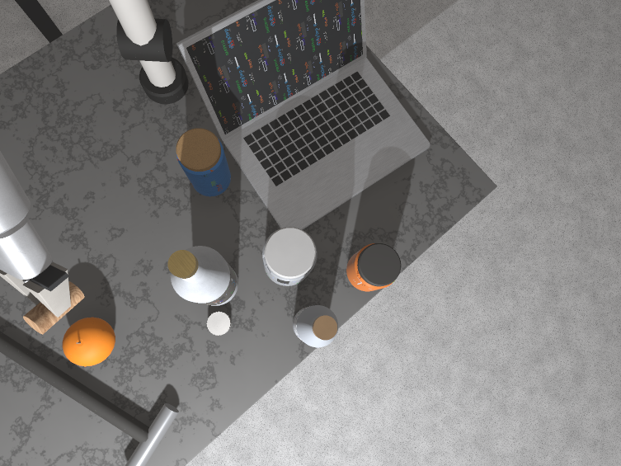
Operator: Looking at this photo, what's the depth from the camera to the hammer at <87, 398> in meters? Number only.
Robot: 0.690
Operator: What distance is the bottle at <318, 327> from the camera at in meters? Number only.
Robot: 0.540
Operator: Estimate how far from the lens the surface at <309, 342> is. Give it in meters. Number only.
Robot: 0.615
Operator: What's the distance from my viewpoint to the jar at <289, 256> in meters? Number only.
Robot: 0.654
